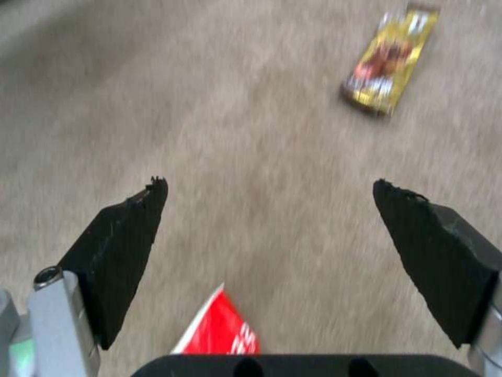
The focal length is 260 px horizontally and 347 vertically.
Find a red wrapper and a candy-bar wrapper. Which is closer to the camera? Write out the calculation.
Red wrapper: at (222, 332), depth ~ 23.5 cm
Candy-bar wrapper: at (390, 63), depth ~ 38.7 cm
Depths: 23.5 < 38.7
Closer to the camera: red wrapper
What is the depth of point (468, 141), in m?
0.34
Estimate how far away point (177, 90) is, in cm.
39.0
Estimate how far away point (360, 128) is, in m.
0.35
